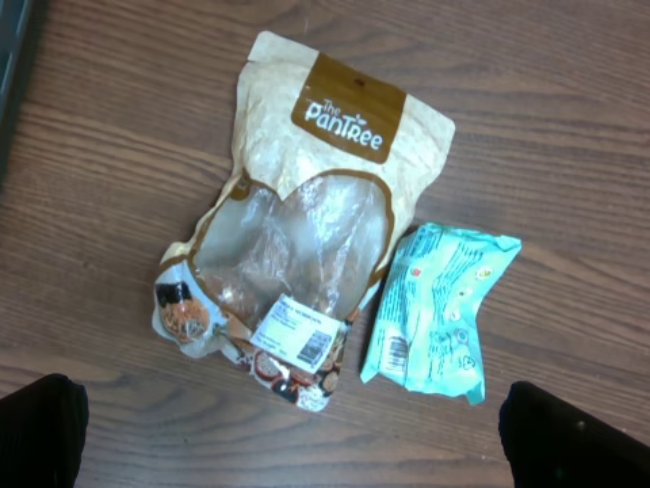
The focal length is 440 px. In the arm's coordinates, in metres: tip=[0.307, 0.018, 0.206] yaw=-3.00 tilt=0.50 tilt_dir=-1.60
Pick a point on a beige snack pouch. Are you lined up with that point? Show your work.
Beige snack pouch: pixel (268, 282)
Going straight down, the gripper lands at: (260, 309)
Error right in the picture ≈ 0.005 m
Error up in the picture ≈ 0.016 m
Picture right, in the arm's axes = (cos(yaw), sin(yaw)) = (cos(-3.00), sin(-3.00)) = (-0.990, -0.141)
Picture up, in the arm's axes = (-sin(yaw), cos(yaw)) = (0.141, -0.990)
Move = error right × picture right + error up × picture up = 0.005 × (-0.990, -0.141) + 0.016 × (0.141, -0.990) = (-0.003, -0.017) m
New position = tip + move = (0.307, 0.018) + (-0.003, -0.017) = (0.304, 0.001) m
Distance to move = √((-0.003)² + (-0.017)²) = 0.017 m
Lined up (within 0.02 m)? 0.017 < 0.02, so yes
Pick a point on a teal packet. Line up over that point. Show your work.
Teal packet: pixel (452, 262)
Going straight down, the gripper lands at: (260, 309)
Error right in the picture ≈ 0.124 m
Error up in the picture ≈ 0.030 m
Picture right, in the arm's axes = (cos(yaw), sin(yaw)) = (cos(-3.00), sin(-3.00)) = (-0.990, -0.141)
Picture up, in the arm's axes = (-sin(yaw), cos(yaw)) = (0.141, -0.990)
Move = error right × picture right + error up × picture up = 0.124 × (-0.990, -0.141) + 0.030 × (0.141, -0.990) = (-0.119, -0.047) m
New position = tip + move = (0.307, 0.018) + (-0.119, -0.047) = (0.188, -0.029) m
Distance to move = √((-0.119)² + (-0.047)²) = 0.128 m
Already lined up (within 0.02 m)? 0.128 ≥ 0.02, so no
